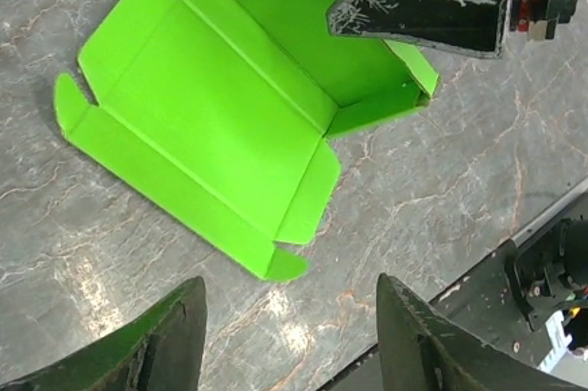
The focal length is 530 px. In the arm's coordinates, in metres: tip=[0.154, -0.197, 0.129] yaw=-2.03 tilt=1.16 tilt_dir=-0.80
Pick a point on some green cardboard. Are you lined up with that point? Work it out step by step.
Green cardboard: pixel (221, 80)
Spot straight below the gripper: (126, 299)
Error right in the image ≈ 0.044 m
Error up in the image ≈ 0.120 m
Image right, in the arm's axes = (cos(yaw), sin(yaw)) = (cos(-2.03), sin(-2.03)) = (-0.443, -0.896)
Image up, in the arm's axes = (-sin(yaw), cos(yaw)) = (0.896, -0.443)
Move = error right × image right + error up × image up = 0.044 × (-0.443, -0.896) + 0.120 × (0.896, -0.443) = (0.088, -0.093) m
Goal = tip + move = (0.154, -0.197) + (0.088, -0.093) = (0.242, -0.290) m
Length of the move = √(0.088² + (-0.093)²) = 0.128 m
Lined up (within 0.02 m)? 0.128 ≥ 0.02, so no
